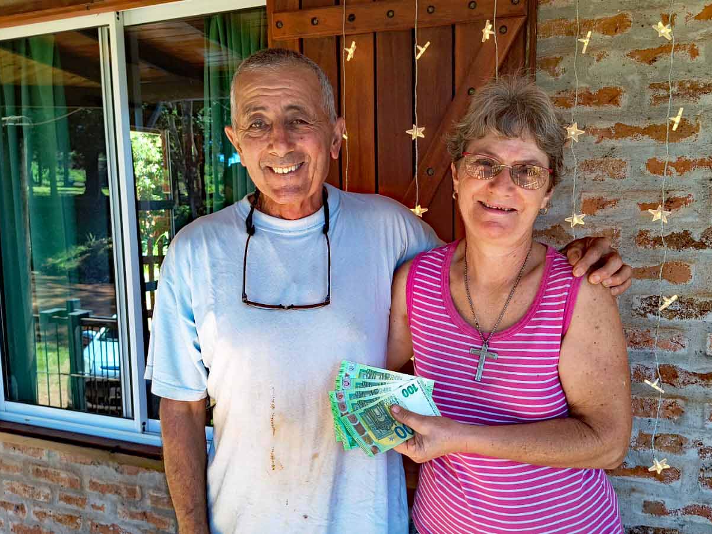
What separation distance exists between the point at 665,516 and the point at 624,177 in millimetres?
1314

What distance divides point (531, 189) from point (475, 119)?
250 millimetres

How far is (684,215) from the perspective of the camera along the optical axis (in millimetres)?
1863

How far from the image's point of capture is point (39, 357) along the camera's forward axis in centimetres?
367

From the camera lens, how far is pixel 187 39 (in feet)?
9.82

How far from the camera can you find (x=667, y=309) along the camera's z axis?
1919 mm

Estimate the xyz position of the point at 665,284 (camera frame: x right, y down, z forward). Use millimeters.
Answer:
(1146, 64, 1912)

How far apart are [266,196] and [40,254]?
2.56 m

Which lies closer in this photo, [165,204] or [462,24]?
[462,24]

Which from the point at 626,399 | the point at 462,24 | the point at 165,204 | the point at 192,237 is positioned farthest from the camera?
the point at 165,204

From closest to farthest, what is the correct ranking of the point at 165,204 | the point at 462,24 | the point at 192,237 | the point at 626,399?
the point at 626,399 < the point at 192,237 < the point at 462,24 < the point at 165,204

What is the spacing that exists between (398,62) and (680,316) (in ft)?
4.84

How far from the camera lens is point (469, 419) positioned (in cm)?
146

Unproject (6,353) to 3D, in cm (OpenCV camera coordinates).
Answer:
(-224, 56, 371)

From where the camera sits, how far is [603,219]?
78.2 inches

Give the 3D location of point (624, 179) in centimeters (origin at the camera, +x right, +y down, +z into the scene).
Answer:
(100, -33, 194)

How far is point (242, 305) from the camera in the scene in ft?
5.21

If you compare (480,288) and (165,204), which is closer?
(480,288)

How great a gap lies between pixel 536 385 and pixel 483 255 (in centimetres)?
39

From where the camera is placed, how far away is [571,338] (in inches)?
54.2

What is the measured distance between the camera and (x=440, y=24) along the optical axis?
2.11 m

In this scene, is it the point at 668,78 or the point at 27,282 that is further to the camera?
the point at 27,282

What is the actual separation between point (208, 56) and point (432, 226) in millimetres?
1608
